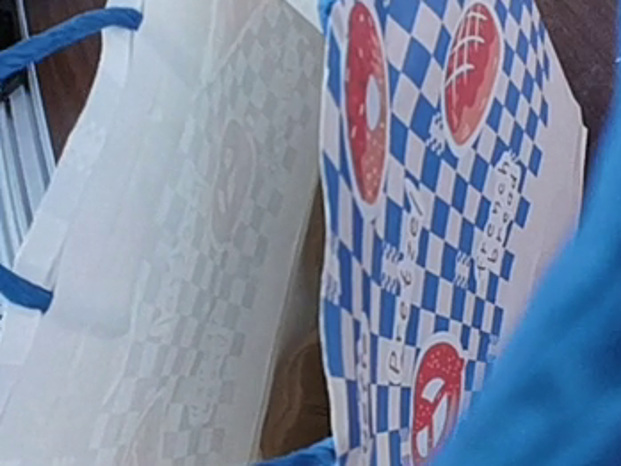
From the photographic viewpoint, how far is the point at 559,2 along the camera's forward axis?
0.373 meters

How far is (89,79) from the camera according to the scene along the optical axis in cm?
52.2

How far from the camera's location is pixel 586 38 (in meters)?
0.360

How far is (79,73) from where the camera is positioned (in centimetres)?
53.0

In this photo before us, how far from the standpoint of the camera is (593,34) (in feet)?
1.175

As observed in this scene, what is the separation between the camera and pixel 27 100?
0.548m

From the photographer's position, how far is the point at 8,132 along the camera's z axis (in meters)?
0.546
